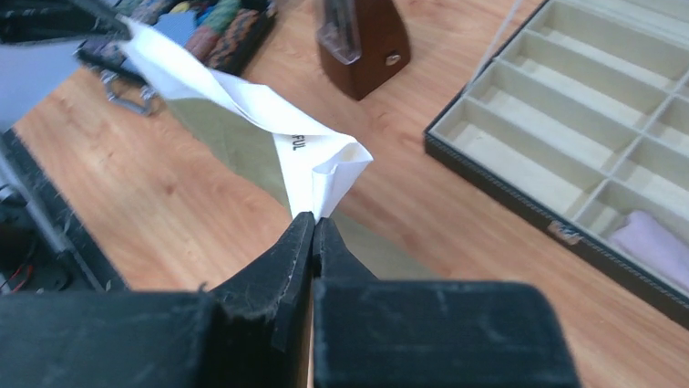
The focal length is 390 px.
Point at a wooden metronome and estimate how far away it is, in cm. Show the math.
Pixel: (363, 41)
Edge pixels: (317, 29), (404, 28)
Apparent size = √((404 − 317)² + (29 − 28)²) = 87 px
True size ≈ 10.8 cm
Depth = focal length × true size ÷ apparent size = 390 × 10.8 ÷ 87 = 48.4 cm
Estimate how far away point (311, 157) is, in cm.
19.1
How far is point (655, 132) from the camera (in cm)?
39.8
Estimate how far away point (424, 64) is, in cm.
52.7
